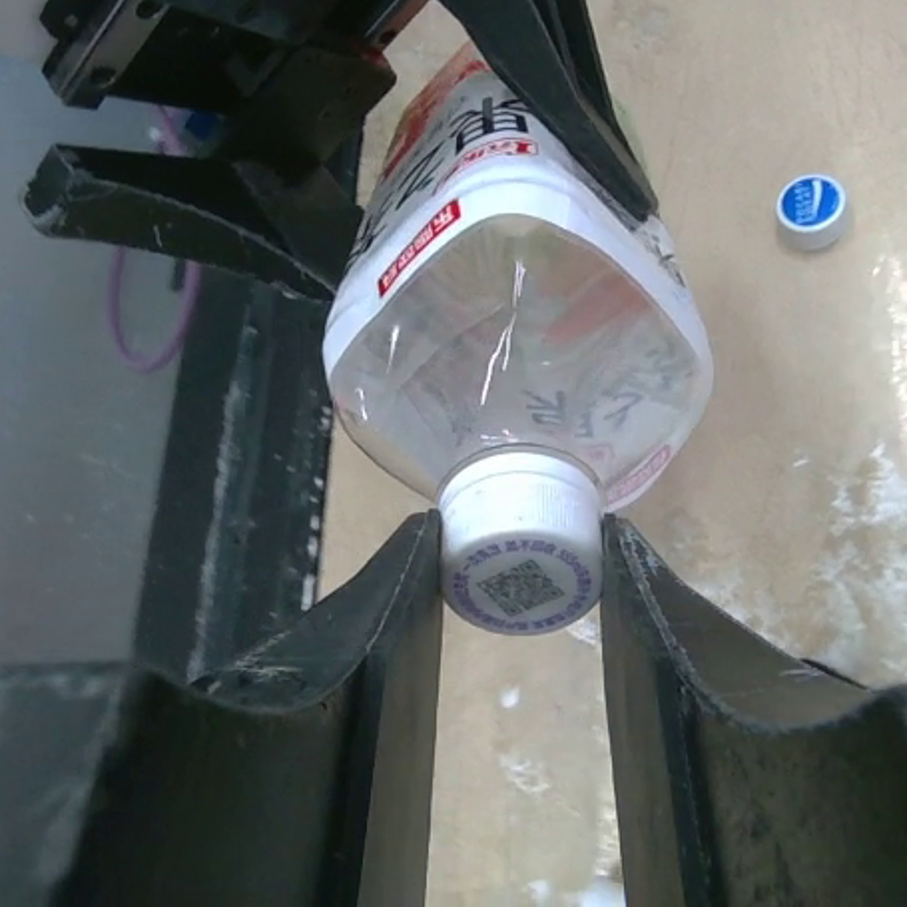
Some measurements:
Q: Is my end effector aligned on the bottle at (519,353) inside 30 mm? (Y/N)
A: Y
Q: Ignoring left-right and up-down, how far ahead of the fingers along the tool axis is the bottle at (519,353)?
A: approximately 3.0 cm
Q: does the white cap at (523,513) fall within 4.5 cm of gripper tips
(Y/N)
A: Y
